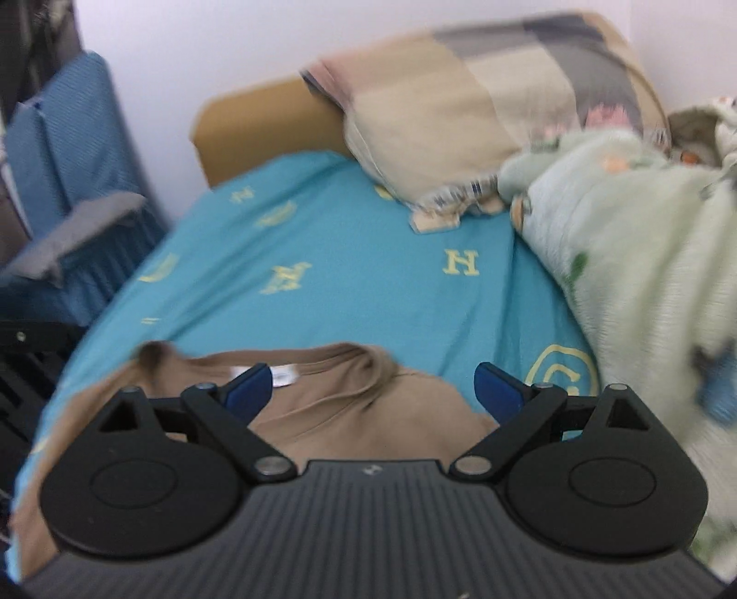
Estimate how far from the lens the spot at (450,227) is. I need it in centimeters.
41.5 cm
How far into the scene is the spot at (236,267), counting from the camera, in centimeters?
39.9 cm
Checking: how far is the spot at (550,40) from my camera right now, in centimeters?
45.1 cm
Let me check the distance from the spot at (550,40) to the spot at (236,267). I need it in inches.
26.0 in
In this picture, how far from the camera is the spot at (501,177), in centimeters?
39.4 cm
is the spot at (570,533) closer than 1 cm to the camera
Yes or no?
no
